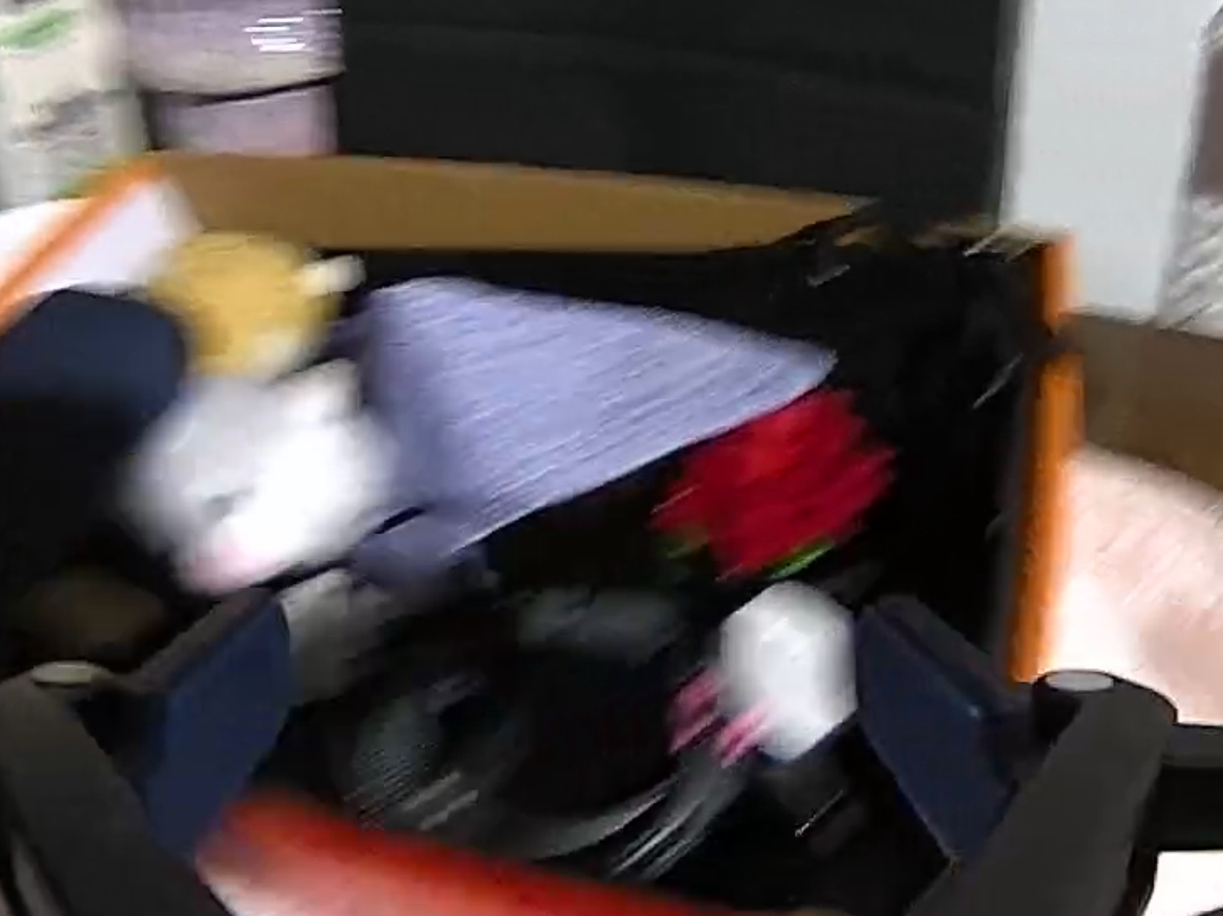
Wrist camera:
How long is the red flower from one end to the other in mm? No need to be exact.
61 mm.

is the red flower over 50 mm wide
No.

